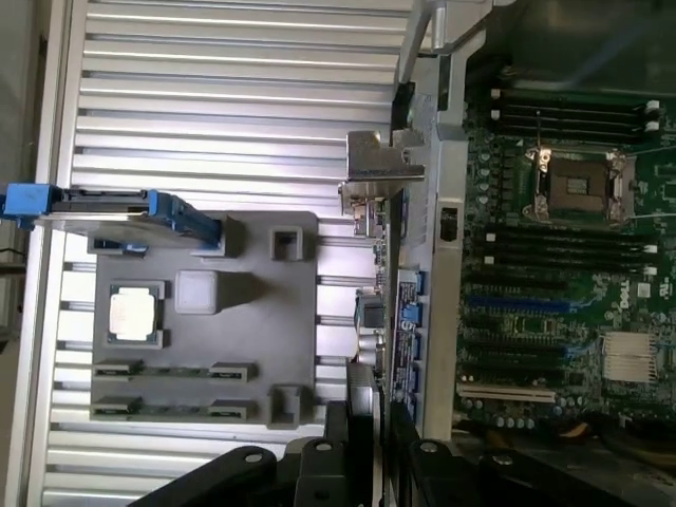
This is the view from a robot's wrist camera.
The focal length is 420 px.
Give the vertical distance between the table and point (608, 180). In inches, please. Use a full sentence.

Point (608, 180) is 1.1 inches above the table.

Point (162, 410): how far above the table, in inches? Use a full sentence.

Point (162, 410) is 0.7 inches above the table.

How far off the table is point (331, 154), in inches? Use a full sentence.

Measured up from the table, point (331, 154) is at 0.0 inches.

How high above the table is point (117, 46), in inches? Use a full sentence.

Point (117, 46) is 0.0 inches above the table.

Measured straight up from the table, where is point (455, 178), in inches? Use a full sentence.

Measured up from the table, point (455, 178) is at 6.9 inches.

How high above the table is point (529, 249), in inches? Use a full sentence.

Relative to the table, the height of point (529, 249) is 1.0 inches.

